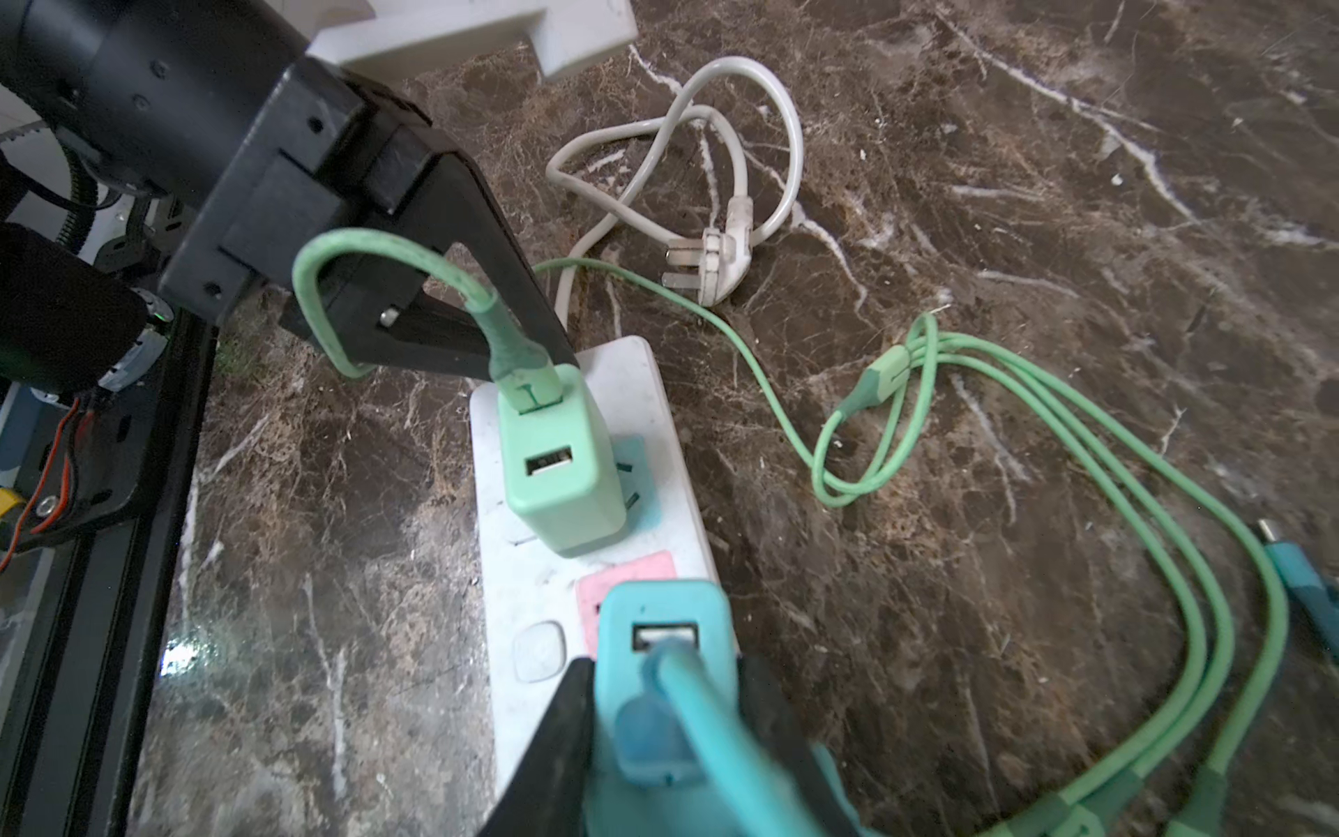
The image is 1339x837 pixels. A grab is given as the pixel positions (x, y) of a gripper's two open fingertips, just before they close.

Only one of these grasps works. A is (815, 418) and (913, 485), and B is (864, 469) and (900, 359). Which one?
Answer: A

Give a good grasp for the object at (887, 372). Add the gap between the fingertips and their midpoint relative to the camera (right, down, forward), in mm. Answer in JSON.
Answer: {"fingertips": [[822, 391], [937, 463]], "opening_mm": 49, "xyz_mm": [83, 4, 186]}

